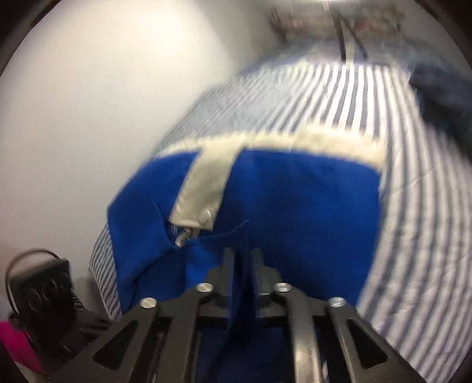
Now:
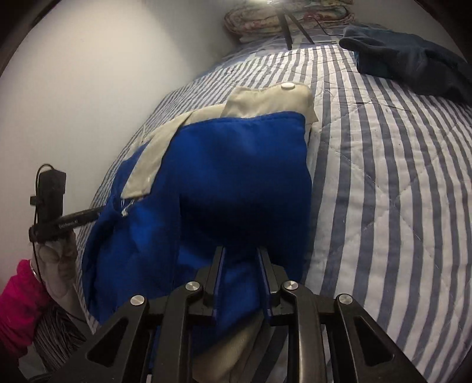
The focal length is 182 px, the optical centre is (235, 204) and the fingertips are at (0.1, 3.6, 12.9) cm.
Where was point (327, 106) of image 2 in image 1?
[392, 166]
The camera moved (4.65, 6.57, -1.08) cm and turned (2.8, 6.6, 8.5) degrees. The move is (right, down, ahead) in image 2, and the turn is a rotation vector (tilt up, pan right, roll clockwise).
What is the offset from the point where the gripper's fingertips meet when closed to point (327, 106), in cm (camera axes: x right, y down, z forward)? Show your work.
In image 1: (392, 166)
Lens distortion: too large to triangulate
Estimated depth: about 19.8 cm
Right of the camera: about 12.6 cm
Down from the camera: about -13.4 cm
From the fingertips = (right, down, depth) - fingertips = (12.6, -13.4, 19.8) - (0.1, 3.6, 12.9) = (12.5, -17.0, 6.9) cm
If I closed now, would that point be between the fingertips? no
